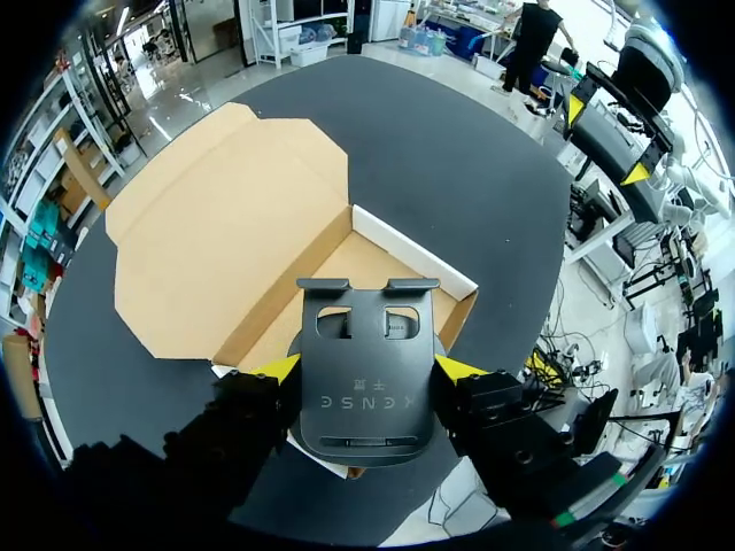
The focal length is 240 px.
What is the direct line distance between point (420, 234) and the dark metal phone stand at (364, 431)? Around 21.8cm.
Estimate the distance between the camera and the dark metal phone stand at (364, 431). Around 8.0cm.
I need to know: is point (534, 363) nearer the camera than point (253, 249) is? (Y/N) N.
Let me know how far beyond point (440, 273) point (420, 234) sits along the viewing direction. Around 5.0cm.
closest to cam between point (207, 150) and point (566, 186)? Point (207, 150).
